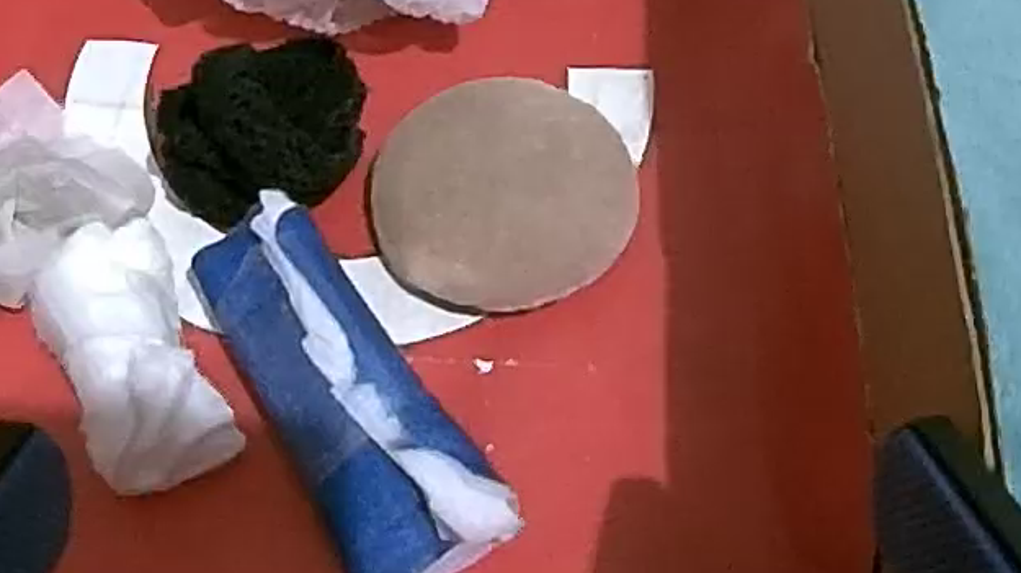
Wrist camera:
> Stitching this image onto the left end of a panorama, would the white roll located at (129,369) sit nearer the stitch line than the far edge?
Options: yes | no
no
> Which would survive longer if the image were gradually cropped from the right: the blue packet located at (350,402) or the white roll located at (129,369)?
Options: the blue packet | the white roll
the white roll
